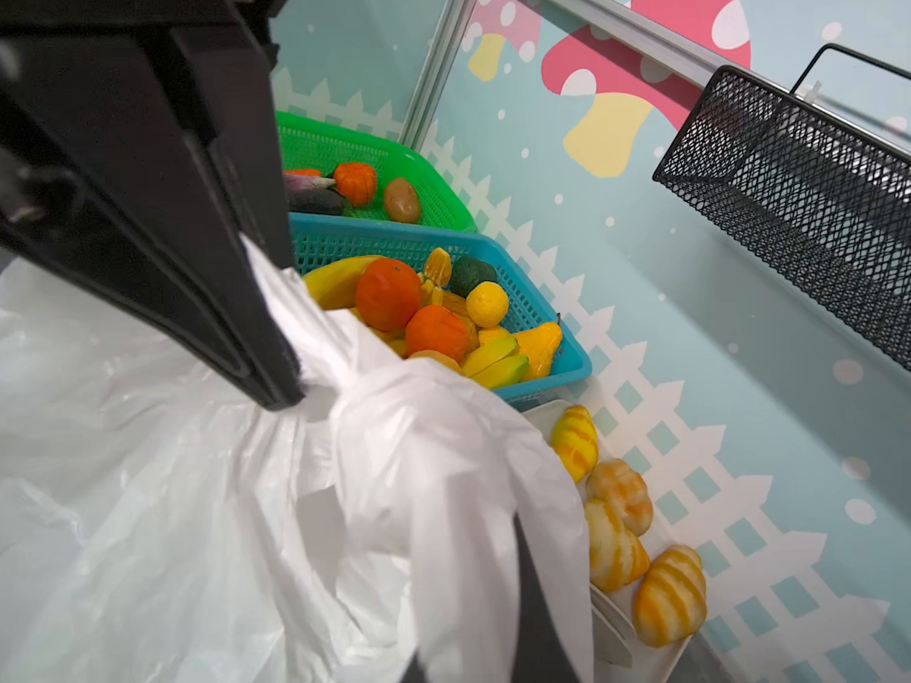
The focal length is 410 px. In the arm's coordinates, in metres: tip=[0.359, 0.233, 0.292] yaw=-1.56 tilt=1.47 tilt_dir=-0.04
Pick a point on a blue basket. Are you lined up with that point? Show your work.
Blue basket: at (327, 238)
Where the gripper would land if lowered vertically: (401, 629)
Offset right in the image ≈ -0.111 m
Offset up in the image ≈ 0.383 m
Image right, in the arm's axes = (cos(yaw), sin(yaw)) = (cos(-1.56), sin(-1.56)) = (0.011, -1.000)
Image up, in the arm's axes = (-sin(yaw), cos(yaw)) = (1.000, 0.011)
Move = offset right × image right + offset up × image up = -0.111 × (0.011, -1.000) + 0.383 × (1.000, 0.011) = (0.382, 0.115) m
Goal = tip + move = (0.359, 0.233) + (0.382, 0.115) = (0.741, 0.348) m
Distance to move = √(0.382² + 0.115²) = 0.399 m
Lined up (within 0.02 m)? 0.399 ≥ 0.02, so no
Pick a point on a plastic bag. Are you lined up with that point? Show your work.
Plastic bag: at (156, 531)
Where the gripper would land if lowered vertically: (401, 629)
Offset right in the image ≈ -0.071 m
Offset up in the image ≈ 0.010 m
Image right, in the arm's axes = (cos(yaw), sin(yaw)) = (cos(-1.56), sin(-1.56)) = (0.011, -1.000)
Image up, in the arm's axes = (-sin(yaw), cos(yaw)) = (1.000, 0.011)
Move = offset right × image right + offset up × image up = -0.071 × (0.011, -1.000) + 0.010 × (1.000, 0.011) = (0.009, 0.071) m
Goal = tip + move = (0.359, 0.233) + (0.009, 0.071) = (0.368, 0.304) m
Distance to move = √(0.009² + 0.071²) = 0.072 m
Lined up (within 0.02 m)? 0.072 ≥ 0.02, so no
